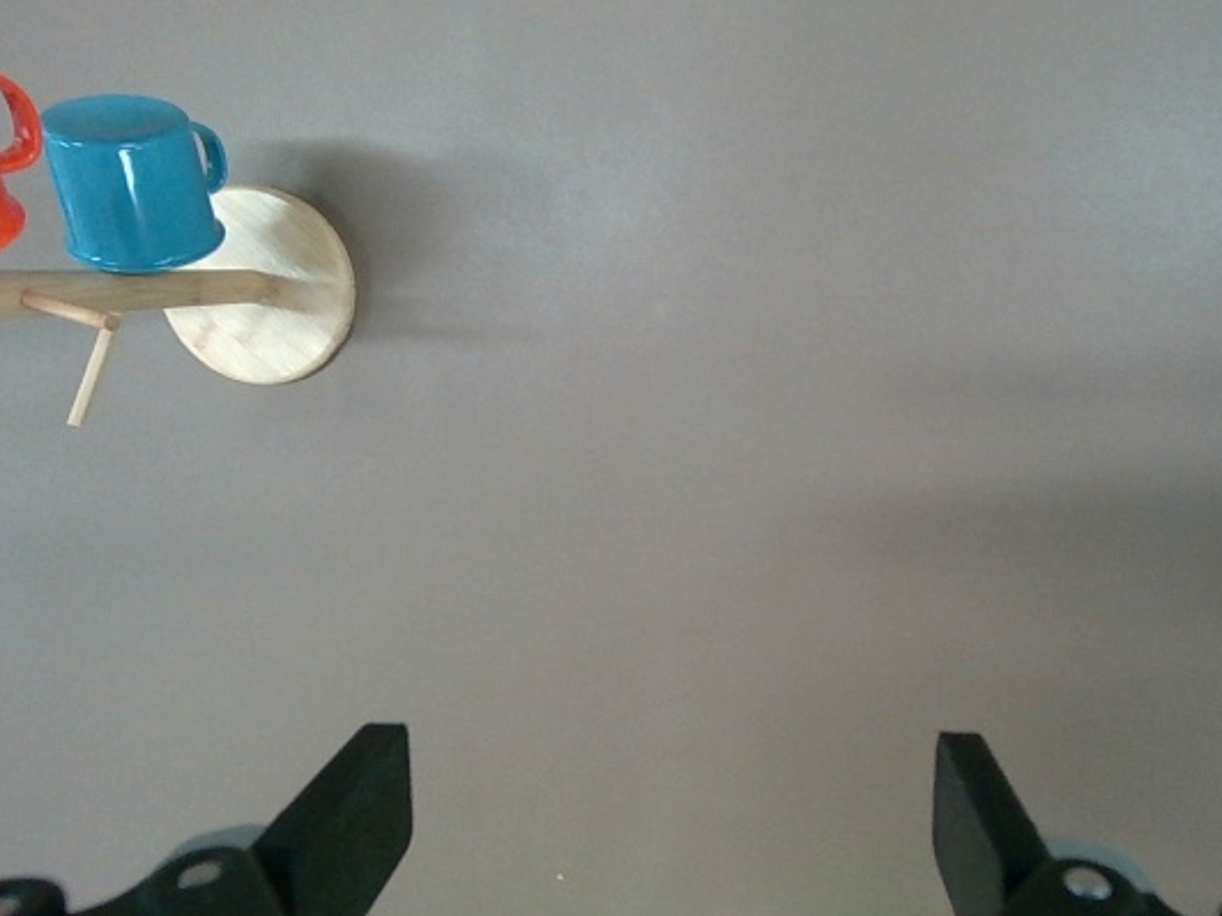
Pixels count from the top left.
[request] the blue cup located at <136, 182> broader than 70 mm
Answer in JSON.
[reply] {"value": true}
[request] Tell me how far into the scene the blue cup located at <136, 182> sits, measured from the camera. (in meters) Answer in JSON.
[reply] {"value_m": 0.444}
